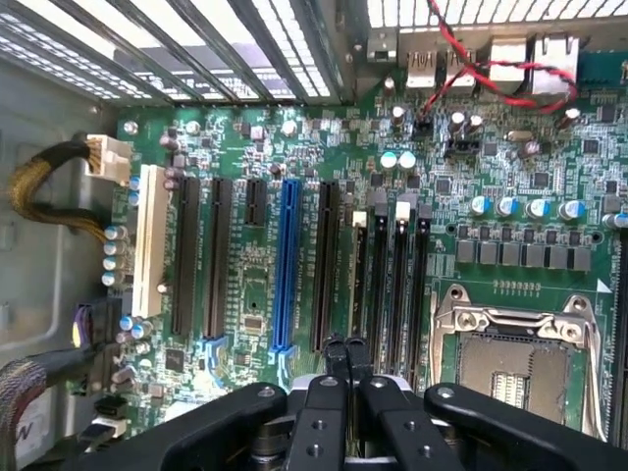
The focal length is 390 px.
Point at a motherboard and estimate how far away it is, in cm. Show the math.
Location: (447, 235)
Opposite edges: (105, 259), (618, 262)
Size in the image = √((618 - 105)² + (262 - 259)²) = 513 px
Physical size ≈ 27.1 cm
Distance from the camera = focal length × physical size / size in the image = 390 × 27.1 / 513 = 20.6 cm
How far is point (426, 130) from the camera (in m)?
0.186
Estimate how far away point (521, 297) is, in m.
0.188
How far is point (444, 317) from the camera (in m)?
0.194
